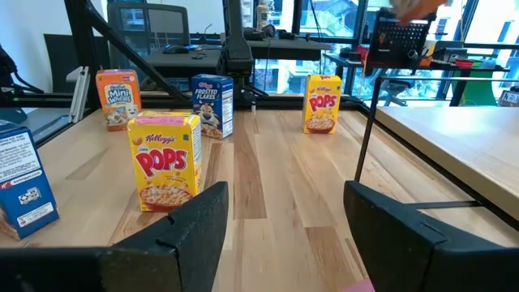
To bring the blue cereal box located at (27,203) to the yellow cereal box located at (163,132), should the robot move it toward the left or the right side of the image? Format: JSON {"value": "right"}
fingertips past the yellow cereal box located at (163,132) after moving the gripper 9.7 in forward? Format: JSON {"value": true}
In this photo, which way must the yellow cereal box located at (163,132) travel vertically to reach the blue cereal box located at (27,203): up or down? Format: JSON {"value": "down"}
